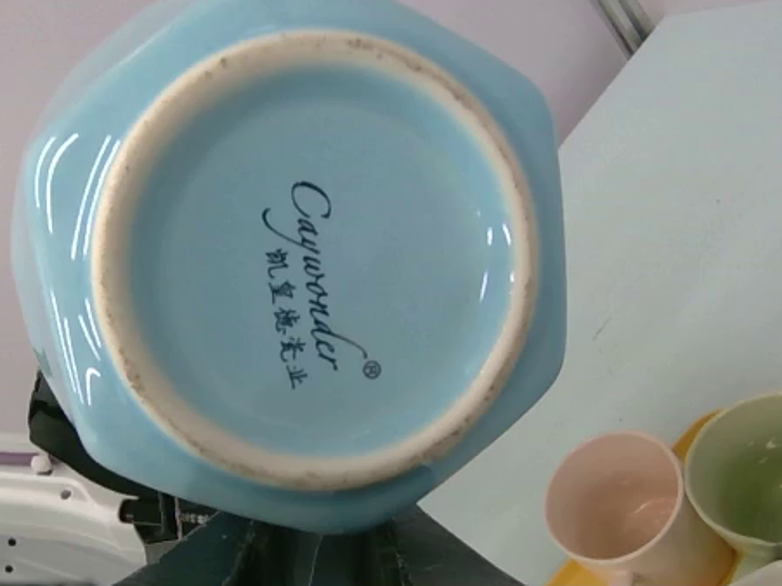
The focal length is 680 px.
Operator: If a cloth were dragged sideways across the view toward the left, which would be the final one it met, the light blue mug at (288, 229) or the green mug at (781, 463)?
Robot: the light blue mug
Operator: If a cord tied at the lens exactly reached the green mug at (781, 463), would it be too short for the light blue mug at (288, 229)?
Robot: no
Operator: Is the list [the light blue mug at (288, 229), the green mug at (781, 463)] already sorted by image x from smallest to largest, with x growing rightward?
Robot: yes
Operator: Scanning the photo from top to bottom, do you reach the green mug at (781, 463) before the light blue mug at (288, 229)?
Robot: no
